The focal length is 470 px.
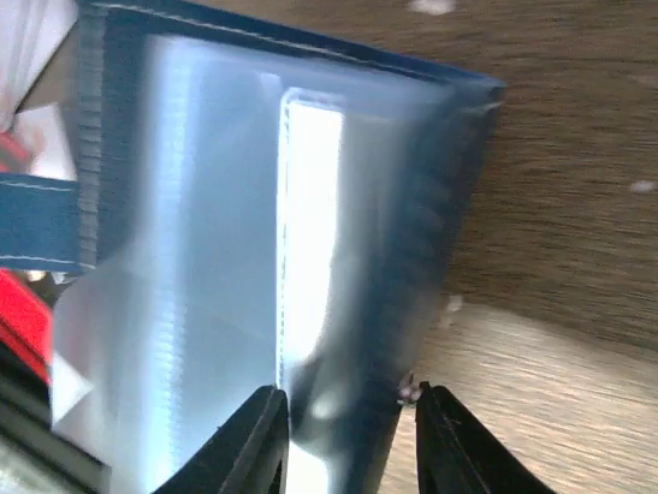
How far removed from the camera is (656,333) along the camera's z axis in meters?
0.102

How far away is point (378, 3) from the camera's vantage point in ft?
0.372

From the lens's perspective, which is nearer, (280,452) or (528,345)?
(280,452)

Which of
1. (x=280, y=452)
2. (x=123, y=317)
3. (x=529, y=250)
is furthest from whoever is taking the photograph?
(x=123, y=317)

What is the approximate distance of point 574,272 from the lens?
0.352 feet

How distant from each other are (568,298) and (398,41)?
2.92 inches

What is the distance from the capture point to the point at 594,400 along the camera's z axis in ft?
0.369

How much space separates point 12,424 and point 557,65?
1.156ft

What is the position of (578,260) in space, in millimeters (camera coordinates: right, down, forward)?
(58, 3, 106)

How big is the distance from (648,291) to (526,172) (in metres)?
0.037

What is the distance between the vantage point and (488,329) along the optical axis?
0.122 metres

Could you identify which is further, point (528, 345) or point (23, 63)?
point (23, 63)

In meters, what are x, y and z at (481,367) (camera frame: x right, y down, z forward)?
(0.041, 0.033, 0.126)

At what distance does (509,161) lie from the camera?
0.354 ft

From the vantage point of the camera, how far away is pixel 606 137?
0.097 metres

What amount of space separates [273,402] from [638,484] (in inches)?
3.75

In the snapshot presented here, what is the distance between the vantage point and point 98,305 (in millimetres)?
177

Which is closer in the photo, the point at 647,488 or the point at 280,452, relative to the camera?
the point at 280,452

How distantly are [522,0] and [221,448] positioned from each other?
0.340 feet

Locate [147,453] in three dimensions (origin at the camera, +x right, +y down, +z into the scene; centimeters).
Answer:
(-6.3, 7.2, 16.4)

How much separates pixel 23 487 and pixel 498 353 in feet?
1.103

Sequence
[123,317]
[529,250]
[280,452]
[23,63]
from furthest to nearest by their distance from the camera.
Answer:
[23,63] > [123,317] > [529,250] > [280,452]

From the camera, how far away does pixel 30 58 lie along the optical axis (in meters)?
0.187
